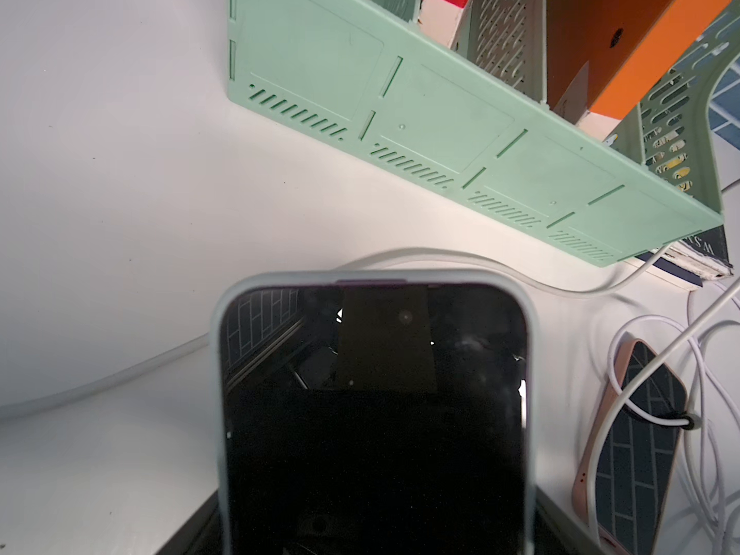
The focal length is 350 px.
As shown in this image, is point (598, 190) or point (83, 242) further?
point (598, 190)

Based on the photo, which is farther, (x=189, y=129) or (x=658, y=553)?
(x=658, y=553)

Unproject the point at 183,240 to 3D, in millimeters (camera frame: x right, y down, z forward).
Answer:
(-98, -18, 185)

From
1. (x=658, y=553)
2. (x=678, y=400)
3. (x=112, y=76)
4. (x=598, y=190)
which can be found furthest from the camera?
(x=678, y=400)

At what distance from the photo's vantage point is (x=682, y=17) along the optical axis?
0.470 feet

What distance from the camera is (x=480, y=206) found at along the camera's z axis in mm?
258

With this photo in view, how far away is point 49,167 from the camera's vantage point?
172 mm

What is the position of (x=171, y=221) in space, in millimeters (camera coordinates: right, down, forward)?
(-104, -27, 185)

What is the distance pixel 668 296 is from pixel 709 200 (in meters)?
0.137

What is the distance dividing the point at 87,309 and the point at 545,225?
28.6 cm

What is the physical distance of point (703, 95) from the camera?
25.5 centimetres

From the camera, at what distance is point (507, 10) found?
0.803 feet

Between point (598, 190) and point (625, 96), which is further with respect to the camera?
point (598, 190)

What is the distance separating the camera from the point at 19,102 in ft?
0.572

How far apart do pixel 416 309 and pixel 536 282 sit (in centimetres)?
22.5

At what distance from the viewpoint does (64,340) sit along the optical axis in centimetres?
15.6

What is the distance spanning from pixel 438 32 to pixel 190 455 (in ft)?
0.726

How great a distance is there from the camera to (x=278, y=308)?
0.074 m

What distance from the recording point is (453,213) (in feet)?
0.842

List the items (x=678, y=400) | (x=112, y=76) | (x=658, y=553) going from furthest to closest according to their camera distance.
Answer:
(x=678, y=400)
(x=658, y=553)
(x=112, y=76)

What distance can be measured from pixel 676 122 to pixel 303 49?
0.951 ft

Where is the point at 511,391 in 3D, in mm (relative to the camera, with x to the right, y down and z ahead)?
(31, 24, 75)
